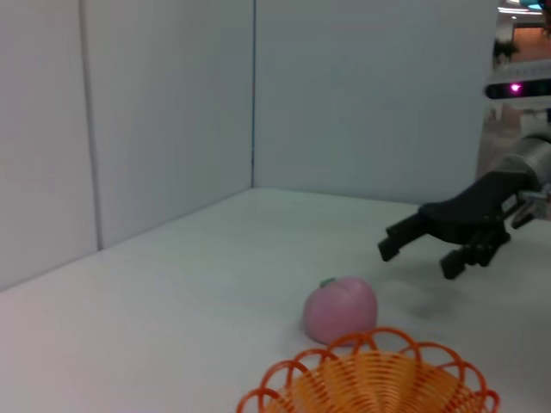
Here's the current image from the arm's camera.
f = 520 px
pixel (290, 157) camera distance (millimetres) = 874
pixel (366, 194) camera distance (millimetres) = 852
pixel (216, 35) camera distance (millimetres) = 748
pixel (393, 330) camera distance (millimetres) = 359
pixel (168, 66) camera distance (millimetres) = 668
